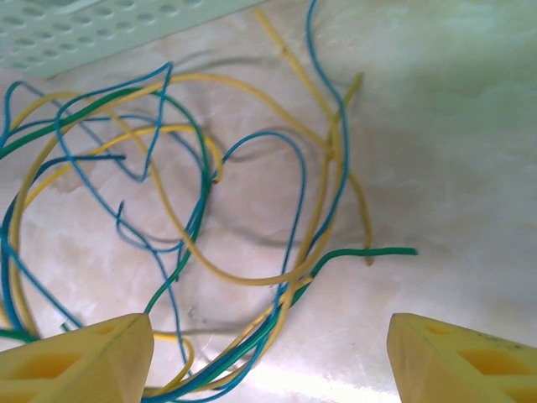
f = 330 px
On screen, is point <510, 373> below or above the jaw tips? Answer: below
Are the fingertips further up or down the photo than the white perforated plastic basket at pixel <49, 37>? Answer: down
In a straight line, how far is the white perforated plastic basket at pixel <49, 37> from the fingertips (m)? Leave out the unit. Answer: 0.204
